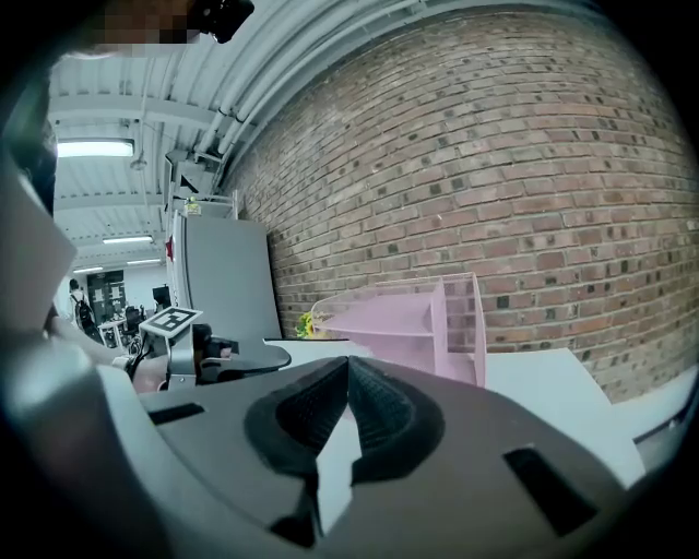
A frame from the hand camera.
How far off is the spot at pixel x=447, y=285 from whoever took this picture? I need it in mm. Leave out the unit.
508
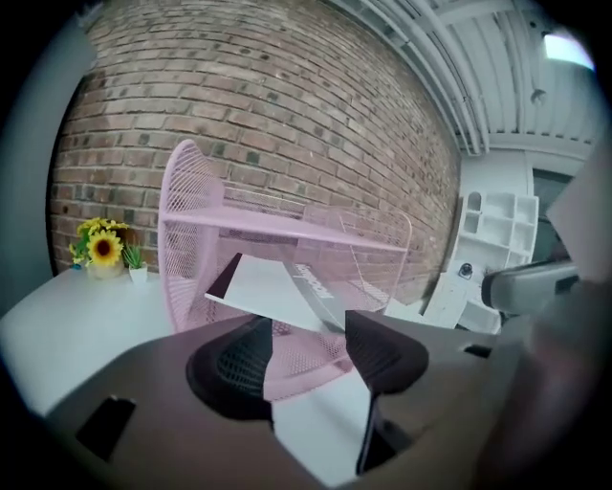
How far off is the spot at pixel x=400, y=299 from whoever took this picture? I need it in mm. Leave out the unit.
1098
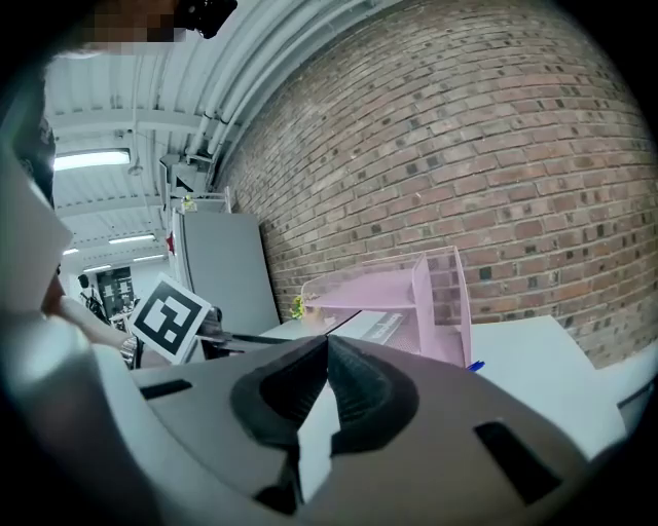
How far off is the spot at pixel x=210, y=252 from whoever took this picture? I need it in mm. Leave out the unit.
753
